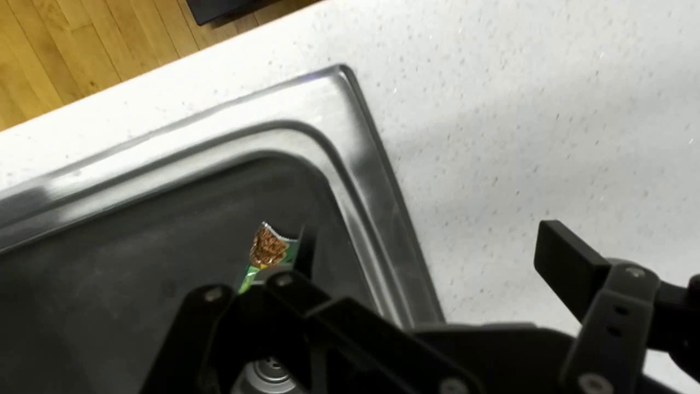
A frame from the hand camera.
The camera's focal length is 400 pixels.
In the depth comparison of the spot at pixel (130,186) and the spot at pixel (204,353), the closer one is the spot at pixel (204,353).
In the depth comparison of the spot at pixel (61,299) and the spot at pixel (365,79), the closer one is the spot at pixel (365,79).
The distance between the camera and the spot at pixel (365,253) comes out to 33 cm.
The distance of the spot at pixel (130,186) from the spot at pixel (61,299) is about 25 cm.
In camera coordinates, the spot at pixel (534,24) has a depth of 29 cm.
